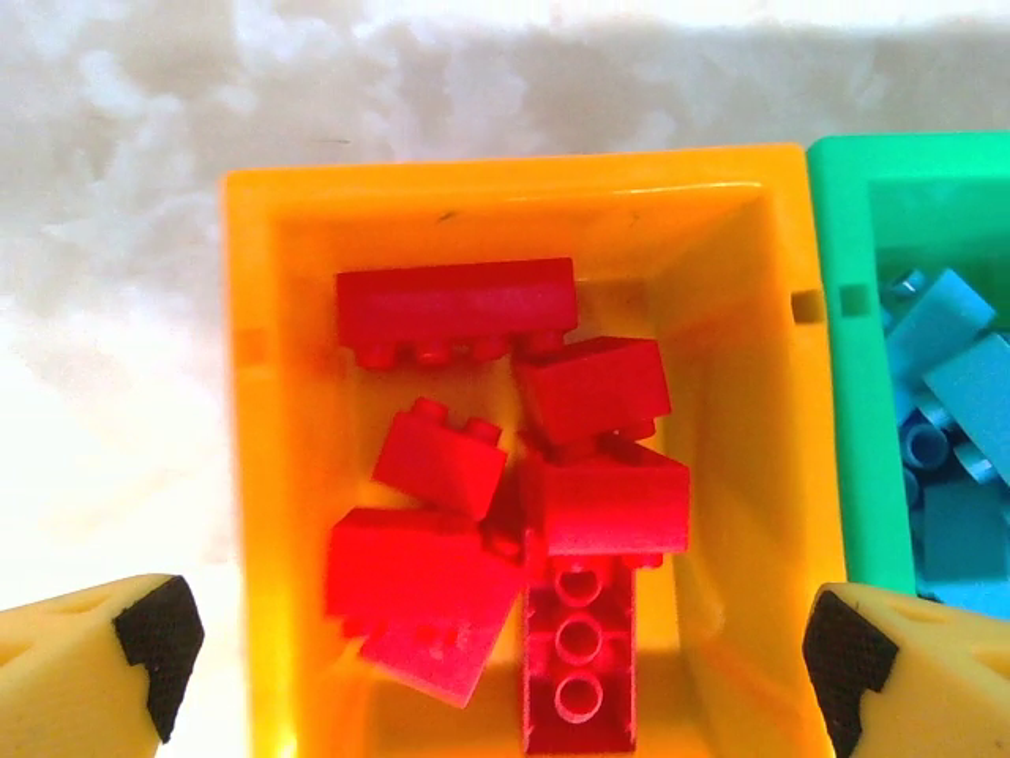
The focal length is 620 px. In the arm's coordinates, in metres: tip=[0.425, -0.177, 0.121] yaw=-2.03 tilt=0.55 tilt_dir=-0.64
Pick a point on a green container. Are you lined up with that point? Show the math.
Green container: at (903, 201)
Spot straight below the gripper: (478, 559)
Offset right in the picture ≈ 0.096 m
Offset up in the picture ≈ 0.080 m
Picture right, in the arm's axes = (cos(yaw), sin(yaw)) = (cos(-2.03), sin(-2.03)) = (-0.443, -0.896)
Picture up, in the arm's axes = (-sin(yaw), cos(yaw)) = (0.896, -0.443)
Move = offset right × picture right + offset up × picture up = 0.096 × (-0.443, -0.896) + 0.080 × (0.896, -0.443) = (0.029, -0.121) m
Goal = tip + move = (0.425, -0.177) + (0.029, -0.121) = (0.454, -0.298) m
Length of the move = √(0.029² + (-0.121)²) = 0.124 m
Lined up (within 0.02 m)? 0.124 ≥ 0.02, so no
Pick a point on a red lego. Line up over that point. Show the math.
Red lego: at (433, 315)
Spot straight below the gripper: (478, 559)
Offset right in the picture ≈ -0.010 m
Offset up in the picture ≈ 0.056 m
Picture right, in the arm's axes = (cos(yaw), sin(yaw)) = (cos(-2.03), sin(-2.03)) = (-0.443, -0.896)
Picture up, in the arm's axes = (-sin(yaw), cos(yaw)) = (0.896, -0.443)
Move = offset right × picture right + offset up × picture up = -0.010 × (-0.443, -0.896) + 0.056 × (0.896, -0.443) = (0.055, -0.016) m
Goal = tip + move = (0.425, -0.177) + (0.055, -0.016) = (0.480, -0.193) m
Length of the move = √(0.055² + (-0.016)²) = 0.057 m
Lined up before moving (within 0.02 m)? 0.057 ≥ 0.02, so no
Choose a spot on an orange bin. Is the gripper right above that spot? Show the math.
Orange bin: at (692, 251)
Spot straight below the gripper: (478, 559)
Offset right in the picture ≈ 0.058 m
Offset up in the picture ≈ 0.074 m
Picture right, in the arm's axes = (cos(yaw), sin(yaw)) = (cos(-2.03), sin(-2.03)) = (-0.443, -0.896)
Picture up, in the arm's axes = (-sin(yaw), cos(yaw)) = (0.896, -0.443)
Move = offset right × picture right + offset up × picture up = 0.058 × (-0.443, -0.896) + 0.074 × (0.896, -0.443) = (0.041, -0.085) m
Goal = tip + move = (0.425, -0.177) + (0.041, -0.085) = (0.466, -0.262) m
Length of the move = √(0.041² + (-0.085)²) = 0.094 m
Lined up (within 0.02 m)? 0.094 ≥ 0.02, so no
